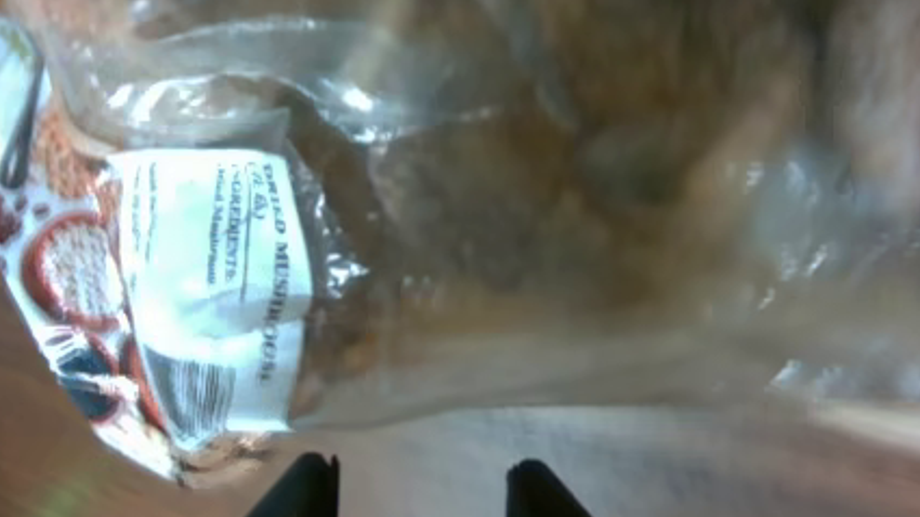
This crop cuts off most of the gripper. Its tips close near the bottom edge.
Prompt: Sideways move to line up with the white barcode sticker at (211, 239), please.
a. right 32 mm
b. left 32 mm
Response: b. left 32 mm

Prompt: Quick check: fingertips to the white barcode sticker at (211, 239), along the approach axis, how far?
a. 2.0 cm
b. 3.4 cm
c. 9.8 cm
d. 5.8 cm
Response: a. 2.0 cm

